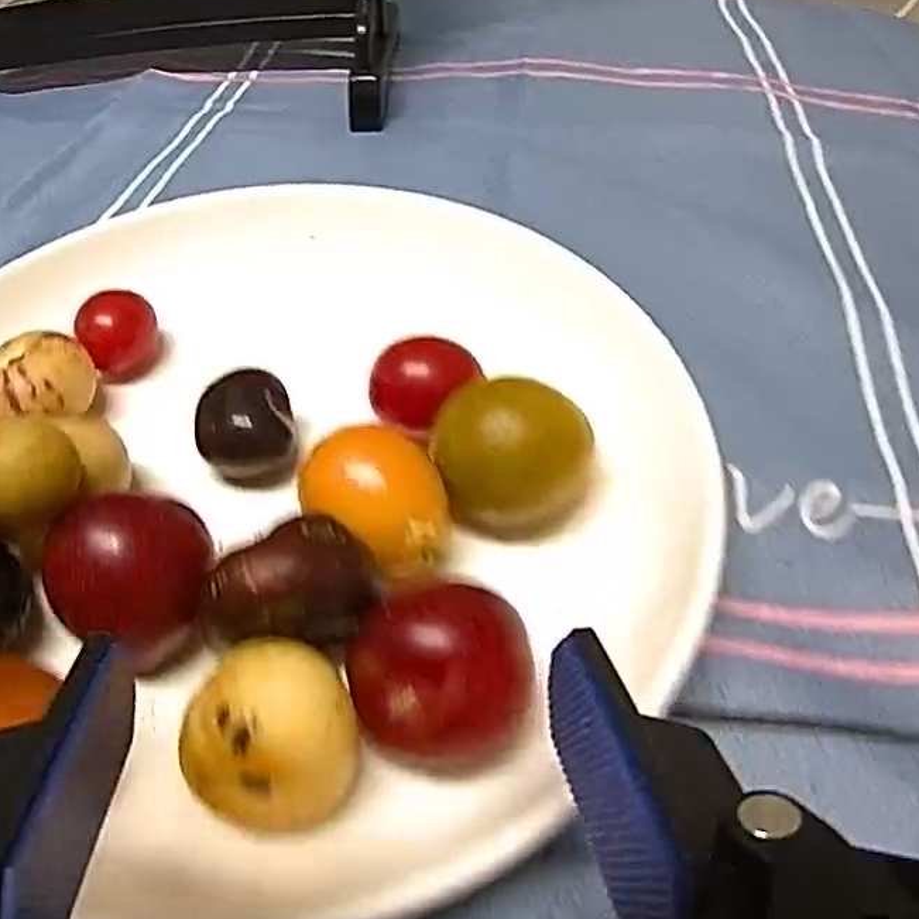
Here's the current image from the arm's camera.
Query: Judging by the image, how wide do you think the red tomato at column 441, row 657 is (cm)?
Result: 4 cm
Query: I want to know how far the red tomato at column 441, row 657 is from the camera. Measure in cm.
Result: 16 cm
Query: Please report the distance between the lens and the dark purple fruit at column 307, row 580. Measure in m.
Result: 0.18 m
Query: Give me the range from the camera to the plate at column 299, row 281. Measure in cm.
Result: 30 cm
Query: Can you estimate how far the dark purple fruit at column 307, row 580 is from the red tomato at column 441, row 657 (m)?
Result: 0.03 m
